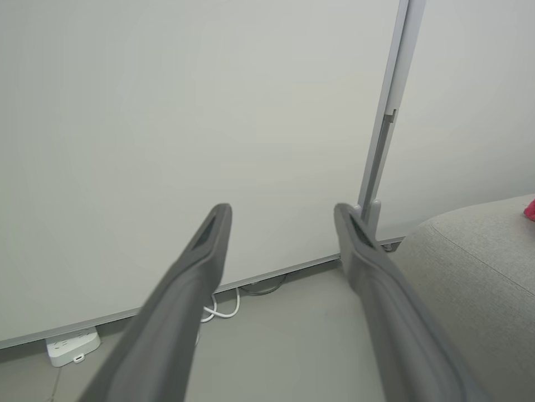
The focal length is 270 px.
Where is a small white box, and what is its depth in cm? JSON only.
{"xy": [70, 345], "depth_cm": 55.4}
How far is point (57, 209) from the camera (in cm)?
45.0
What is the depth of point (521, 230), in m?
0.460
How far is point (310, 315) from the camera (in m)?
0.718
